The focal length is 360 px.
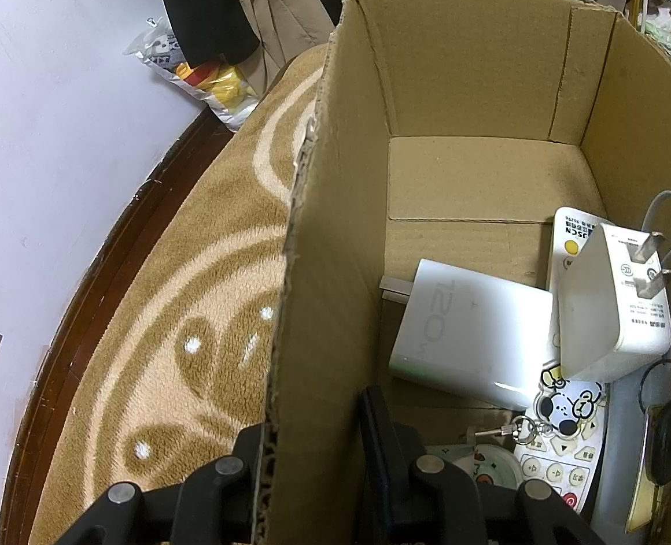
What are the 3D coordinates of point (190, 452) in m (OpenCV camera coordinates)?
(-0.082, 0.101, 0.172)

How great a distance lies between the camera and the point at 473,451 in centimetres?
11.3

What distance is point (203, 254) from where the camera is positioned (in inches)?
9.67

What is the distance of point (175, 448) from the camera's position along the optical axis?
175 millimetres

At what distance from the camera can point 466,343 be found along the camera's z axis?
13.1cm

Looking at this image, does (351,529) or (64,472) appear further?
(64,472)

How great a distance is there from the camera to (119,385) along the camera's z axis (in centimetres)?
20.8

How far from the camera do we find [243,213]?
0.255 metres

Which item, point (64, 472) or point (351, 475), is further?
point (64, 472)

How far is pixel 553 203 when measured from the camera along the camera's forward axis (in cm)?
17.6

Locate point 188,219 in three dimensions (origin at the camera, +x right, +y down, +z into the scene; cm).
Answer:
(-12.0, -4.5, 27.5)

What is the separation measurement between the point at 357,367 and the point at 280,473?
64 mm

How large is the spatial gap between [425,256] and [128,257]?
99.4cm

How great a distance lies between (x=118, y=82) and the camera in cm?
73.8

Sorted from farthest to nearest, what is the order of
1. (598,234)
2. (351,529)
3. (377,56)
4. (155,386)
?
(155,386) → (377,56) → (351,529) → (598,234)

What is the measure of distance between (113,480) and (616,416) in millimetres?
279

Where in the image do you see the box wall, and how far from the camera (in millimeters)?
[307, 333], 79 millimeters

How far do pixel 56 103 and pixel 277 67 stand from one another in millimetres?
601
